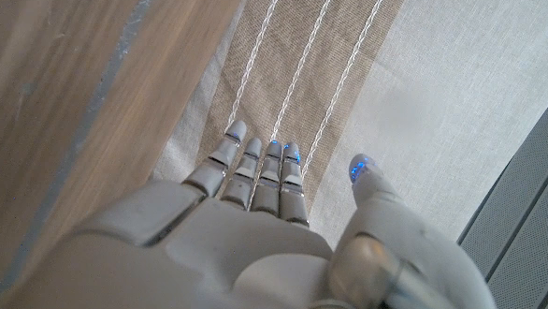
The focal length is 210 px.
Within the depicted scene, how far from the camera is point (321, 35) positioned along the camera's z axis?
1.551 ft

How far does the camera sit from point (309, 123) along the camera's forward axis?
499 mm

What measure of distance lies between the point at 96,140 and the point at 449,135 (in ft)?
2.351

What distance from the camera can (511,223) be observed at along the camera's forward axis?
0.938m

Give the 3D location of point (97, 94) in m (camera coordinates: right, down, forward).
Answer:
(-0.180, -0.057, 0.226)

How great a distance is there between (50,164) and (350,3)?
561 millimetres

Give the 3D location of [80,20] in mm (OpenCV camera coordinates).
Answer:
(-150, -96, 175)

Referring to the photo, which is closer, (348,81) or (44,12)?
(44,12)

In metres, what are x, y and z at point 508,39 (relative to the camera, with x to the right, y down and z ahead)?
(0.578, -0.261, 0.497)

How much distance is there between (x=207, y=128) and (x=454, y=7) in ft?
2.074

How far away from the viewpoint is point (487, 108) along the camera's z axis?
518 millimetres

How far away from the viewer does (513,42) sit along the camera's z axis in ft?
1.637

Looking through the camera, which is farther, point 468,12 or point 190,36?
point 468,12

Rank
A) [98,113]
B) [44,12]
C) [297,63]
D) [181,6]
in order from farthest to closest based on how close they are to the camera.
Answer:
[297,63], [181,6], [98,113], [44,12]

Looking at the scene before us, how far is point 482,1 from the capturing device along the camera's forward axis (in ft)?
1.580

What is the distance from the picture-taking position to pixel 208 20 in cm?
35.7

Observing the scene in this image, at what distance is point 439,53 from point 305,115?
0.354m

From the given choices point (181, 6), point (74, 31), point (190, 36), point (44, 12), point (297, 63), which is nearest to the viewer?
point (44, 12)

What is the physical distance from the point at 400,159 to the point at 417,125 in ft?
0.293

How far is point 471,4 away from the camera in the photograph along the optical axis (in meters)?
0.481

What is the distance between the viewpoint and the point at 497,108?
0.519 metres

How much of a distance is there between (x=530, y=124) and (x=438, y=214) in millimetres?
325

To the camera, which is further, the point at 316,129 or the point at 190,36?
the point at 316,129
